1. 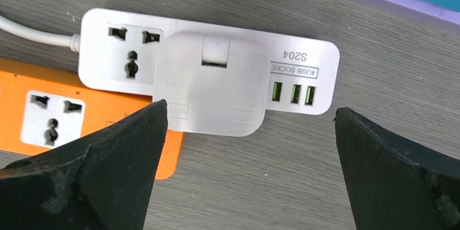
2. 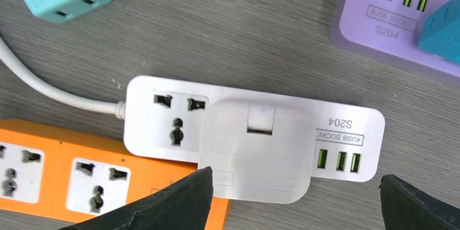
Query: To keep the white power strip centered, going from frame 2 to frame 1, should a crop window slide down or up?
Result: Up.
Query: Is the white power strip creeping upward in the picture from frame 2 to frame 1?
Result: Yes.
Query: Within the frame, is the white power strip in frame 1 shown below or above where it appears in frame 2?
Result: Above.
